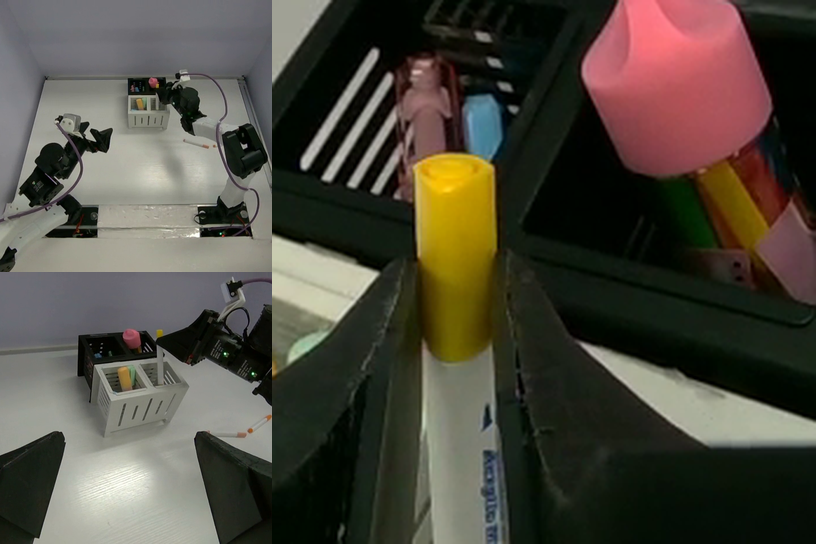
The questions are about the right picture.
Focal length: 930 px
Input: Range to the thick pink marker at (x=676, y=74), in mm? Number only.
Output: 217
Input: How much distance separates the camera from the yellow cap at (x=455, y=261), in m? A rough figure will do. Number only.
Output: 0.13
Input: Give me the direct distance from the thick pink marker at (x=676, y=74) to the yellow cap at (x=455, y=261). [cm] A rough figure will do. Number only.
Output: 10
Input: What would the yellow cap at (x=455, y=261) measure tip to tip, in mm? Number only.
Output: 32
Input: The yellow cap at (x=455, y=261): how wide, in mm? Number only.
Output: 11
